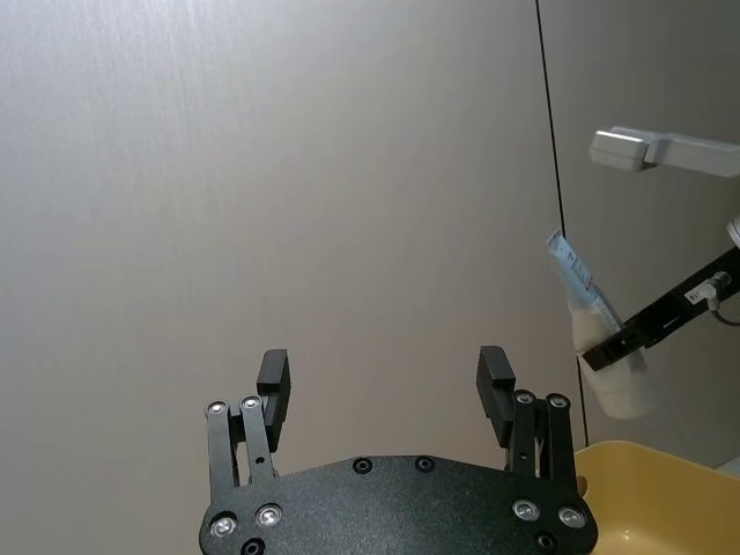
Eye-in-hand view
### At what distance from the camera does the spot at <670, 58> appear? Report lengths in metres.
0.614 m

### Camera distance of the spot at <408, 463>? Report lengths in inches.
5.0 in

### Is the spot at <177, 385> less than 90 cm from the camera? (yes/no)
yes

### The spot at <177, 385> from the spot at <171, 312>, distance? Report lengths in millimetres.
62 mm

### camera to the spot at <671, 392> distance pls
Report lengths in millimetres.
647 mm

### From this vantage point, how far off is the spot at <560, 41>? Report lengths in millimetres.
541 mm

